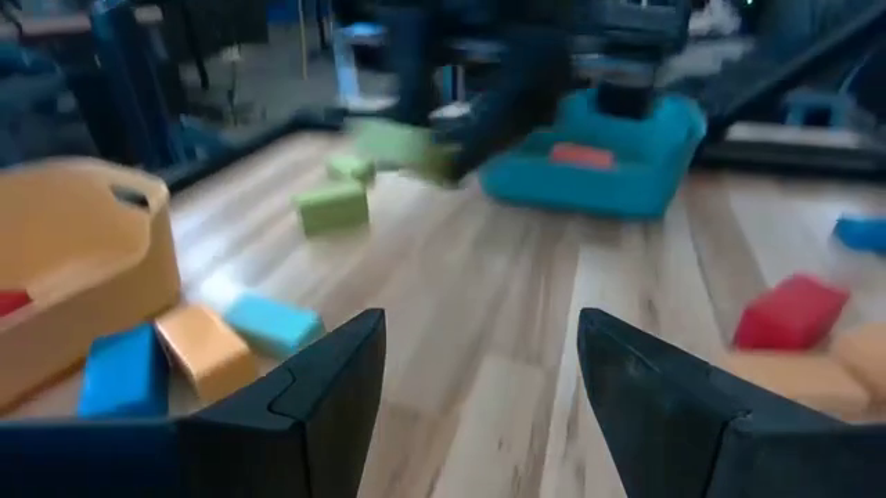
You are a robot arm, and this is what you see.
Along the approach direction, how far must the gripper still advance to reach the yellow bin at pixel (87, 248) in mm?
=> 231
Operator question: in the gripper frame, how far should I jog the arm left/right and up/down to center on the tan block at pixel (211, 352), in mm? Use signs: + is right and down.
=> [-133, 73]
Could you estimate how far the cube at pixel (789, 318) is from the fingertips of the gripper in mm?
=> 227
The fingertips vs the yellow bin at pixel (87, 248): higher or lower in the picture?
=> lower
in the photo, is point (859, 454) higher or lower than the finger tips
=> lower
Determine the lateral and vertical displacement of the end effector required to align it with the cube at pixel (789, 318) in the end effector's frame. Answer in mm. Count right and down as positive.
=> [180, 63]
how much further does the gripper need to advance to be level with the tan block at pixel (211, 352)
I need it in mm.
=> 105
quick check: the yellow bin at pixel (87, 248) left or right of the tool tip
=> left
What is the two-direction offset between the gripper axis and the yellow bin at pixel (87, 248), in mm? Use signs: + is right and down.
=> [-292, 60]
